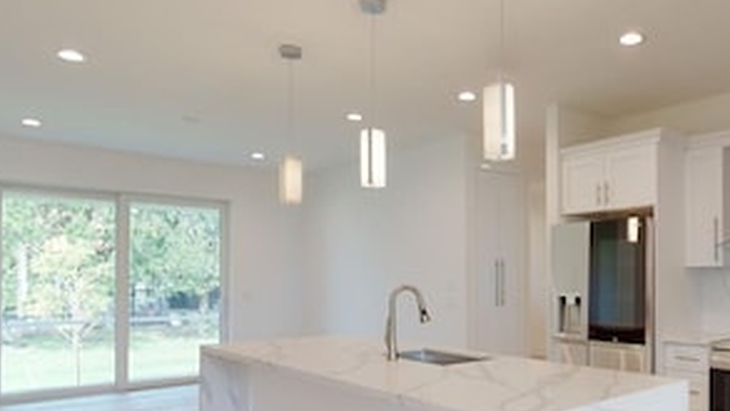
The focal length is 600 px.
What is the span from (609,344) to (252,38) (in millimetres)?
3037

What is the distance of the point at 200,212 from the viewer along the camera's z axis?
318 inches

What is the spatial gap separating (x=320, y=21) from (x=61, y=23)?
4.62ft

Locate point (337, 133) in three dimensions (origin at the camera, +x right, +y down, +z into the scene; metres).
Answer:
(-0.17, -0.66, 6.10)

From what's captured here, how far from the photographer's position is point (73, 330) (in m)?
7.26

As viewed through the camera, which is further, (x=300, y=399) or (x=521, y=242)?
(x=521, y=242)

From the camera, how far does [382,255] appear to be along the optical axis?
269 inches

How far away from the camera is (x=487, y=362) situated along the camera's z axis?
2.72m

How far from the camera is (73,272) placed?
732cm

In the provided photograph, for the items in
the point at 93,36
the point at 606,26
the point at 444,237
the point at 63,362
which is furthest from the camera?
the point at 63,362

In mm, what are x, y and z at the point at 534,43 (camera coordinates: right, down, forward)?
(1014, -931, 3506)

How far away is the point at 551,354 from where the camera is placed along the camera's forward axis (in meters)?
4.41

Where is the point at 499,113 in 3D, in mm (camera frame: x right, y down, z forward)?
(536, -348, 2315)

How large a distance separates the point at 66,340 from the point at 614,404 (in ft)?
22.0

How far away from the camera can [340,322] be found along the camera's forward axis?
24.8 ft

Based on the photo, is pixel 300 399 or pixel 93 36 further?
pixel 93 36

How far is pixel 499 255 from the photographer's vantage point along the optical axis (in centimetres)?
587

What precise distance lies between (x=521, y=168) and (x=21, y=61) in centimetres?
418

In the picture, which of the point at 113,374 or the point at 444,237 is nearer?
the point at 444,237

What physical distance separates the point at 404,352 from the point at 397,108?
2413 millimetres

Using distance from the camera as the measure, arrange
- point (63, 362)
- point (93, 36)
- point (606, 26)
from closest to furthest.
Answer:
point (606, 26) → point (93, 36) → point (63, 362)

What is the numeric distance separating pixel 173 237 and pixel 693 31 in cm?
632

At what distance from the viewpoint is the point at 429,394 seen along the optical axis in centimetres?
202
